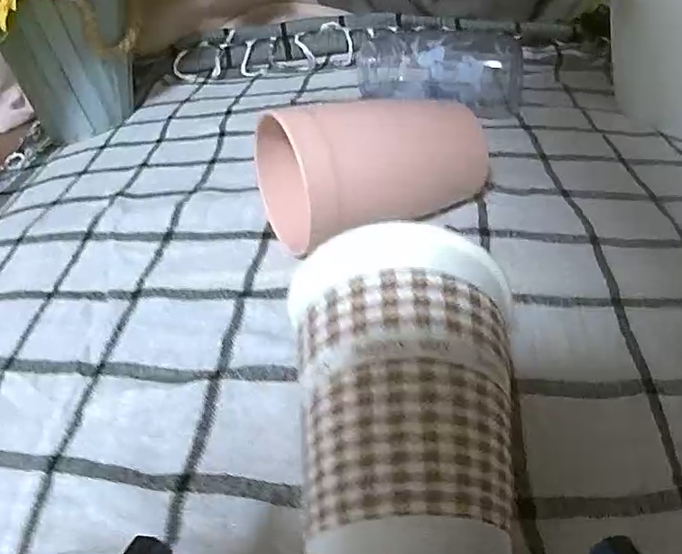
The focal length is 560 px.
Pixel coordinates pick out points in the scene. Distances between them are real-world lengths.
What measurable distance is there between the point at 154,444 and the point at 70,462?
0.036 meters

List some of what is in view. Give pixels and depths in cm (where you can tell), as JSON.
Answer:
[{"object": "white cylindrical cup", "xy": [407, 432], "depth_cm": 11.8}, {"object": "ribbed pale blue-green pot", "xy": [76, 71], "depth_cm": 44.9}, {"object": "plaid tablecloth", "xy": [26, 337], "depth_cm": 25.1}, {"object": "smooth cup", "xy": [369, 168], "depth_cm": 24.9}, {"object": "clear jar", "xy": [441, 64]}]

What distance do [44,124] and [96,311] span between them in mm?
340

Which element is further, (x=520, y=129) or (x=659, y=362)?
(x=520, y=129)

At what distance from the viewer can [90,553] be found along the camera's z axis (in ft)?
0.503

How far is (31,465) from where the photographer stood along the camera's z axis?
18.6 cm

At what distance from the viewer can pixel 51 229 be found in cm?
33.4

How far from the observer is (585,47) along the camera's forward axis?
0.512 m

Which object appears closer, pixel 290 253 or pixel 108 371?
pixel 108 371

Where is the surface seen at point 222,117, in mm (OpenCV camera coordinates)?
(-103, -141, 463)

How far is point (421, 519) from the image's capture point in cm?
10.6

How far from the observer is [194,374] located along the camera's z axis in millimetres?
217

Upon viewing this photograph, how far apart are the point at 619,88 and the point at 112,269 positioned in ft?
1.386

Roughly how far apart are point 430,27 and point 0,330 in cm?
48.7

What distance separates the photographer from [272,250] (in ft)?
0.927

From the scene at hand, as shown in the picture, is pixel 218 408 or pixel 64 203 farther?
pixel 64 203

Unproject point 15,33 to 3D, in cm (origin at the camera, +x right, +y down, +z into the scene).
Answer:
(-28.5, -23.0, 39.7)

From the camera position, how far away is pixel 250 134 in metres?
0.420
